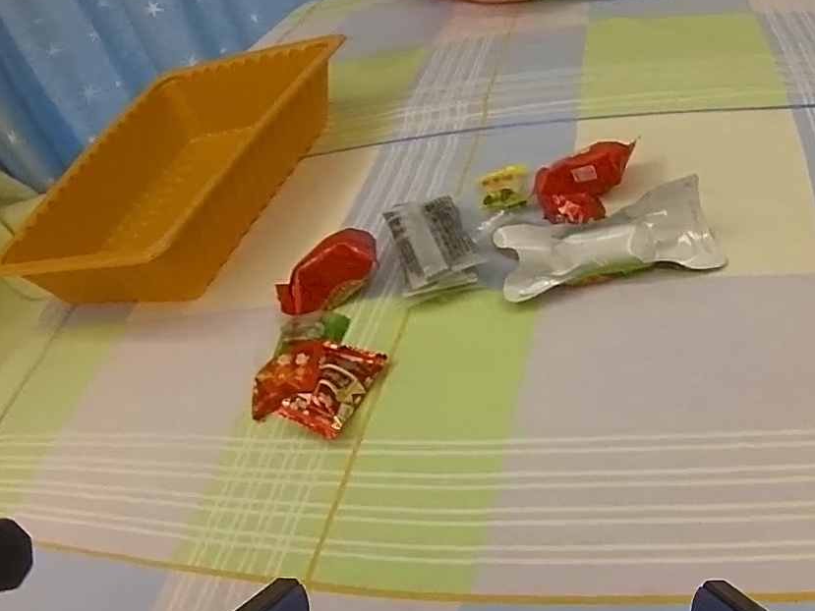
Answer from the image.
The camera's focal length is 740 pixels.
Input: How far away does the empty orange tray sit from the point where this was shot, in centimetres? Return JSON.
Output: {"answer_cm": 39.6}
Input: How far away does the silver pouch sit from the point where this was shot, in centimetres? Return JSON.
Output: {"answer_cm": 35.9}
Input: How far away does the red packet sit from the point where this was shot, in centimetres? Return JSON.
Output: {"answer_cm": 39.4}
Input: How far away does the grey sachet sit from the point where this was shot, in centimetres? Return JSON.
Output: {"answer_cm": 39.0}
